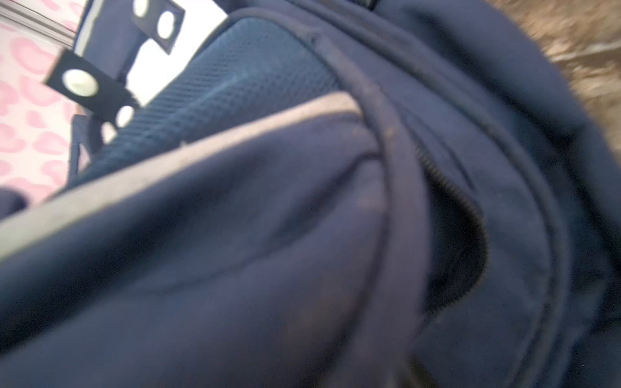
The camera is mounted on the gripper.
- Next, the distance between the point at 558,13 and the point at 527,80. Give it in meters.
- 0.095 m
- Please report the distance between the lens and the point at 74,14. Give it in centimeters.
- 49.2 cm
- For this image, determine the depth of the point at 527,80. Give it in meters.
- 0.071 m
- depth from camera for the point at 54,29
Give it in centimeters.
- 51.0 cm
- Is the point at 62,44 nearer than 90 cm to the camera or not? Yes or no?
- yes
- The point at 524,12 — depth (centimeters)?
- 12.3 cm
